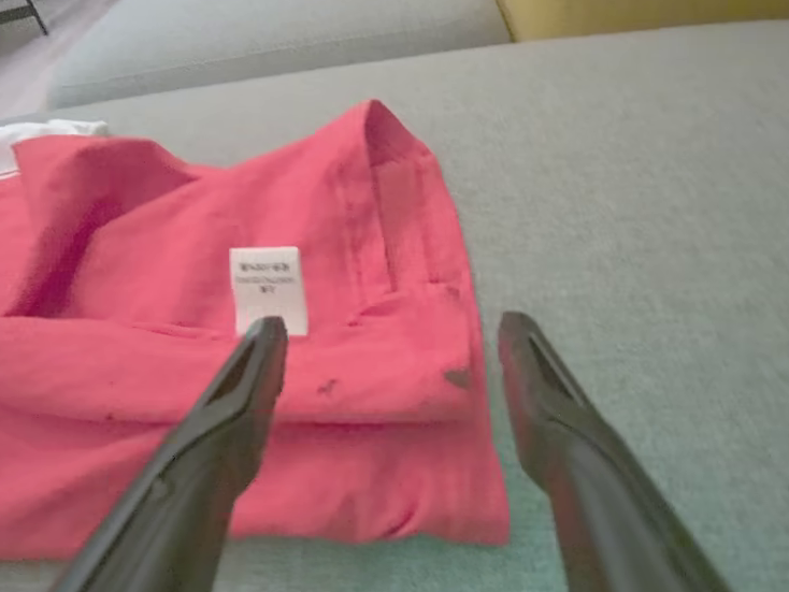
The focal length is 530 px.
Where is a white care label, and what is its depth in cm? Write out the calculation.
Location: (267, 269)
Opposite edges: (233, 292), (303, 290)
Apparent size = sqrt((303 - 233)^2 + (292 - 290)^2) = 70 px
True size ≈ 2.5 cm
Depth = focal length * true size / apparent size = 530 * 2.5 / 70 = 18.9 cm
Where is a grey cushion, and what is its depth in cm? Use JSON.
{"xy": [758, 193], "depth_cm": 22.8}
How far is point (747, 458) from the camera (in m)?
0.155
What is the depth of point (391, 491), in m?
0.152
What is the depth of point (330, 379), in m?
0.160
